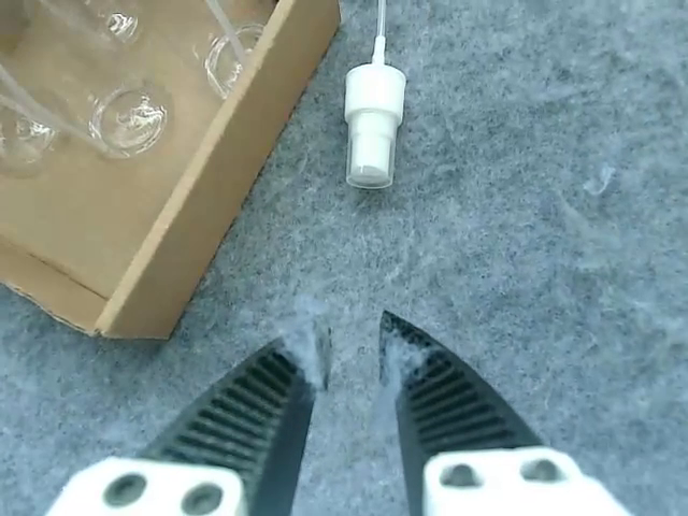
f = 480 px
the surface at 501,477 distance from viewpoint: 2.9 in
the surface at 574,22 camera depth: 7.5 in
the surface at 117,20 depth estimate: 9.2 in
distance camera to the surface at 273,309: 7.4 in
